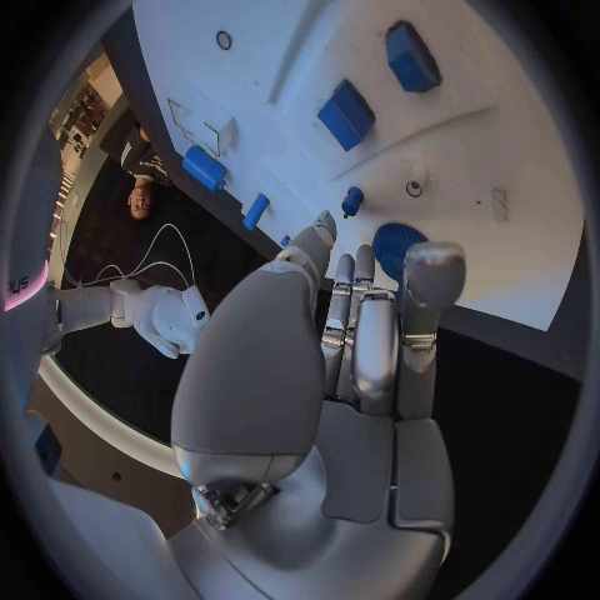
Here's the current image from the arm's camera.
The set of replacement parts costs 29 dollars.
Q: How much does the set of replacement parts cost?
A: The set of replacement parts costs 29 dollars.
Q: Give the depth of pixel <351, 179> relative to the camera.
A: 115 mm
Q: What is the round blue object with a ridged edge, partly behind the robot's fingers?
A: A blue gear
Q: Report the depth value at pixel <318, 173>.
A: 127 mm
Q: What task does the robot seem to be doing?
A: The robot seems to be reaching for small blue parts on a white surface to handle them.
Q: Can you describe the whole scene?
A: A grey robotic hand reaches toward a white work surface with several blue parts on it, including blocks and cylinders. Another robot arm with a white cable is on the left. A person appears upside down in the background.
